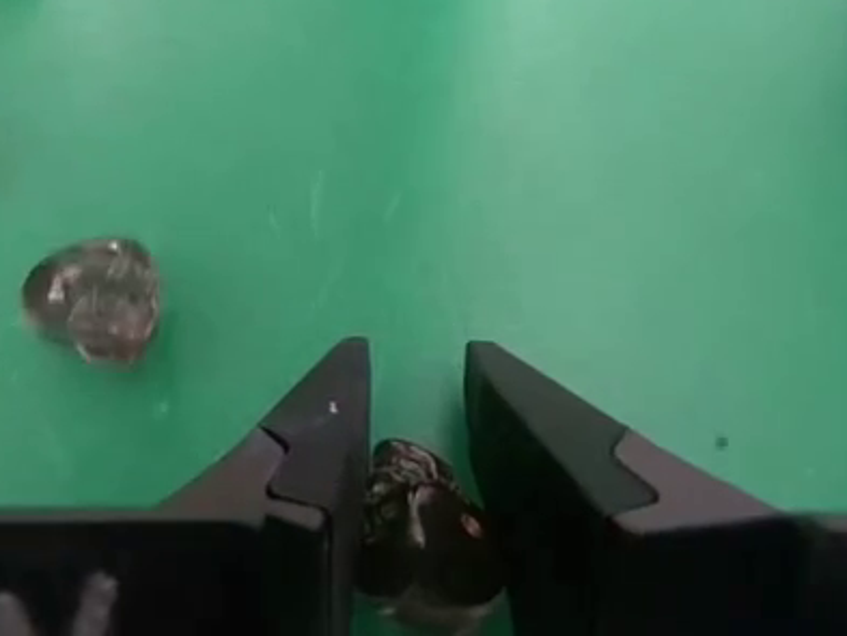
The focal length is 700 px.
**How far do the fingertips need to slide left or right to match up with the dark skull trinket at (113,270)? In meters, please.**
left by 0.048 m

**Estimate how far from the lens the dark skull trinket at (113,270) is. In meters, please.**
0.109 m

